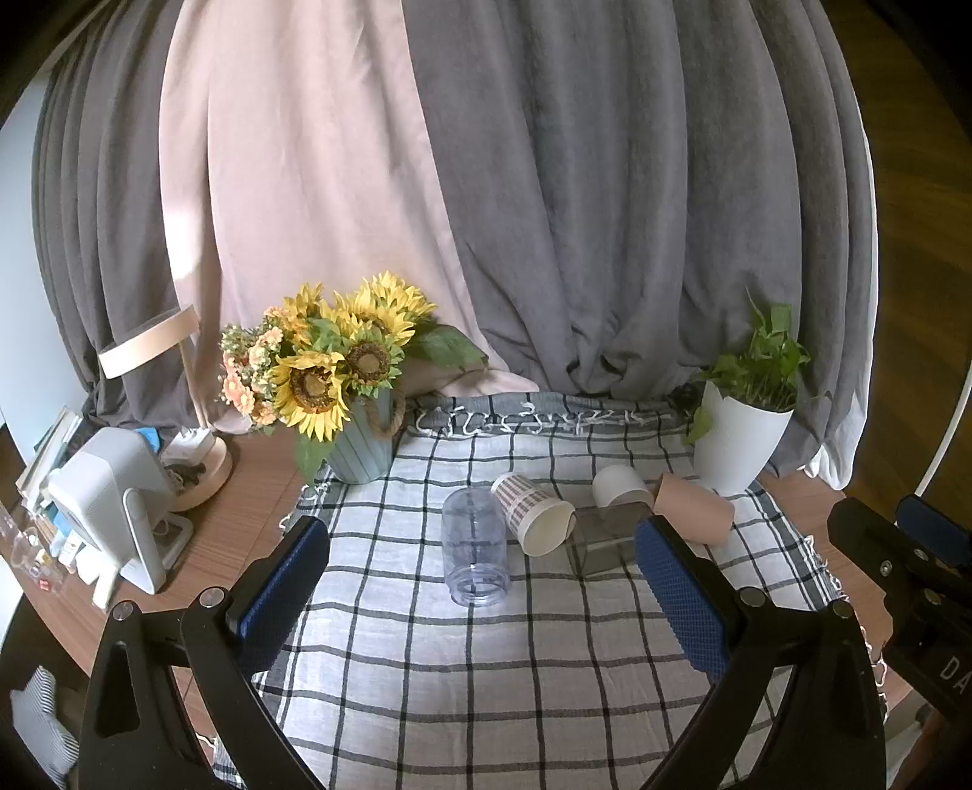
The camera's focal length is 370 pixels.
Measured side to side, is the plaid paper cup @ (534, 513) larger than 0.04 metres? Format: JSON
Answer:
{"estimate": true}
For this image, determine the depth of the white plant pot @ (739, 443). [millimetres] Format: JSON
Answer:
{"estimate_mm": 404}
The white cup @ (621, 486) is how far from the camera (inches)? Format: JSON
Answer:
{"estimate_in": 15.9}
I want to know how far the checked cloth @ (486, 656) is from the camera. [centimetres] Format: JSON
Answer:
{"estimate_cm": 30.1}
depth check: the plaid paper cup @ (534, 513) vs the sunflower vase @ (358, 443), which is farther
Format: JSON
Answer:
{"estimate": "sunflower vase"}
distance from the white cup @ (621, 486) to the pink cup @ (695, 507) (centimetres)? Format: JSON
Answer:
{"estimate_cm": 9.7}
